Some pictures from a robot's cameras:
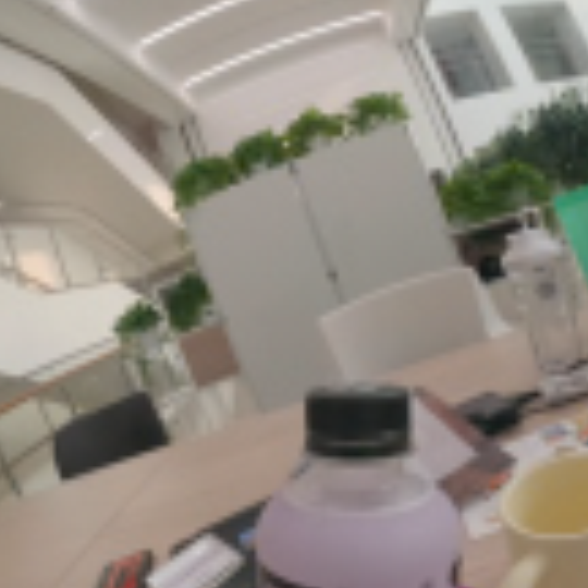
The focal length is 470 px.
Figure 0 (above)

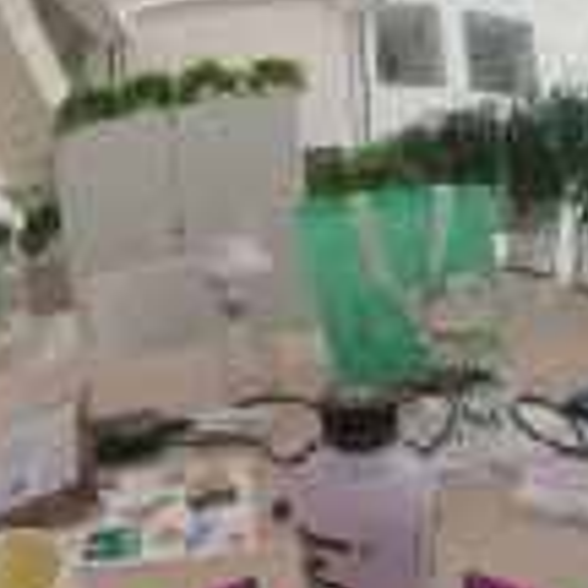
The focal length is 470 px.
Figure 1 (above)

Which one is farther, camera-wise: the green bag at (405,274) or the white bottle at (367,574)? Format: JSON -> {"estimate": "green bag"}
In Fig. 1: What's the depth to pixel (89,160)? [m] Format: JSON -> {"estimate_m": 2.79}
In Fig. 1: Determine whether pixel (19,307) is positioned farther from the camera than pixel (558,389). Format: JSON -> {"estimate": true}
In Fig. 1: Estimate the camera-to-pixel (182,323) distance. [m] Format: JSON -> {"estimate_m": 1.08}
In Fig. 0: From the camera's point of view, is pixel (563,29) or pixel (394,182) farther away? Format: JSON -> {"estimate": "pixel (563,29)"}
